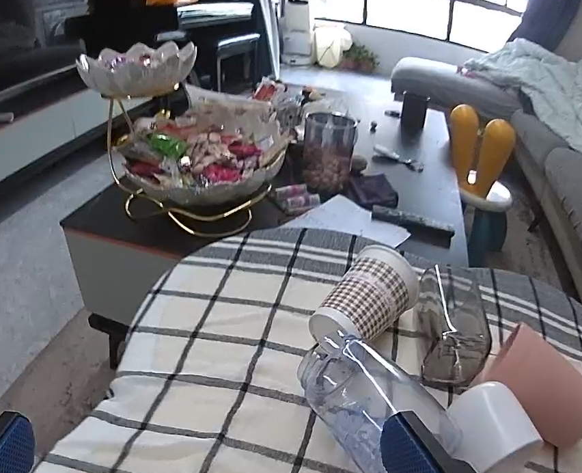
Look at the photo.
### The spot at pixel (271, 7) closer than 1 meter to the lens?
no

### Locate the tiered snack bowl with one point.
(206, 160)

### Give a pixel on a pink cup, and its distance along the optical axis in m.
(544, 389), 0.28 meters

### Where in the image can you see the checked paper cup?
(363, 301)

